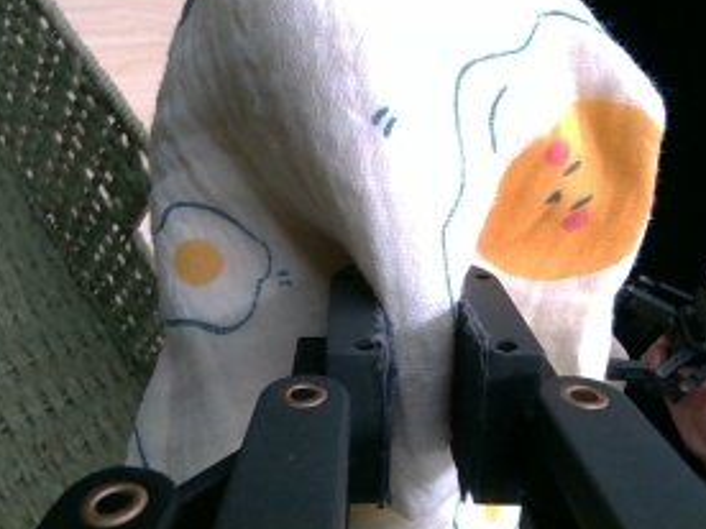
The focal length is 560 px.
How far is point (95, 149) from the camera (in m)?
0.253
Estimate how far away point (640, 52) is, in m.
1.094
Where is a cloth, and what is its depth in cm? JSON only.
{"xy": [410, 118], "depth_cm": 8.7}
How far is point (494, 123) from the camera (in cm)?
9.3
